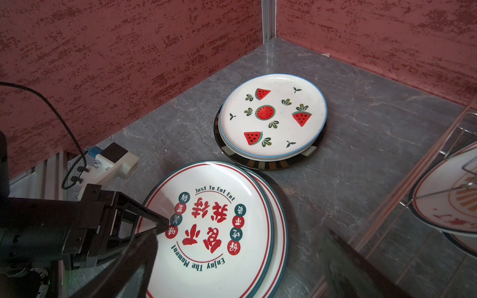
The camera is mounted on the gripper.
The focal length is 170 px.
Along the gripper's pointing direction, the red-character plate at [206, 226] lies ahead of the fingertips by 113 mm.
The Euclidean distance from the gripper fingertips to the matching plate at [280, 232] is 152 mm.
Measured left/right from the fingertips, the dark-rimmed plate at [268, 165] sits 55 mm right.
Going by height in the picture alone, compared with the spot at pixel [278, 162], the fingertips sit lower.
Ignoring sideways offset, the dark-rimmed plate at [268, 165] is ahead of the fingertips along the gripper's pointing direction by 180 mm.
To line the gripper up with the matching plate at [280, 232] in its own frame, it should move 58 mm right and 108 mm down.
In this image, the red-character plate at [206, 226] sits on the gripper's left.
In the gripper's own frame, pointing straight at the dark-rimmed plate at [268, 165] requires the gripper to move down.
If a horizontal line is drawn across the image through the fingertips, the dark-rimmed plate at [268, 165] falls above it.
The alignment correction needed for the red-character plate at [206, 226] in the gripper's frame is 45 mm left and 127 mm down.
